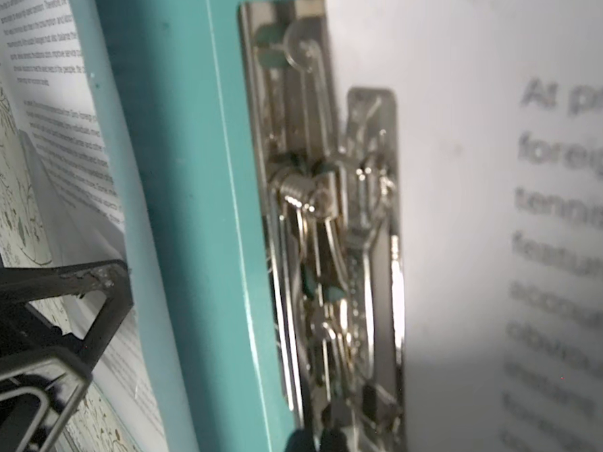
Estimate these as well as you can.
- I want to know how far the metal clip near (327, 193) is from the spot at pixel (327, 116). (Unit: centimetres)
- 1.3 cm
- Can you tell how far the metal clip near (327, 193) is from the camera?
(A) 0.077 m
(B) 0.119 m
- (A) 0.077 m
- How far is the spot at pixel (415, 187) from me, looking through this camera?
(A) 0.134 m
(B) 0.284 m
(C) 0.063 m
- (C) 0.063 m
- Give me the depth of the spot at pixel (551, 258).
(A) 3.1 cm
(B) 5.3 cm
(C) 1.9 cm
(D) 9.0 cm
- (B) 5.3 cm
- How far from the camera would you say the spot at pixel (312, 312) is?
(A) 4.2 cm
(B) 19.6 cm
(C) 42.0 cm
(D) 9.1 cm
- (D) 9.1 cm
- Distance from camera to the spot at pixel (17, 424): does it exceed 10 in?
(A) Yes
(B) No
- (B) No
